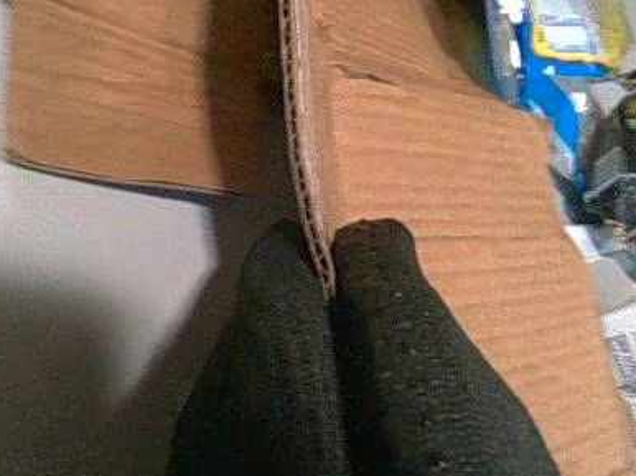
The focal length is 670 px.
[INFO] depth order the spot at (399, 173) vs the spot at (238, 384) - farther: The spot at (399, 173).
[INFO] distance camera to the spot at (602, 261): 22cm.
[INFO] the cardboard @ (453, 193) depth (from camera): 16cm.
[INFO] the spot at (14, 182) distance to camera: 9cm.
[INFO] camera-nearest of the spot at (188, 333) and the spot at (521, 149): The spot at (188, 333).
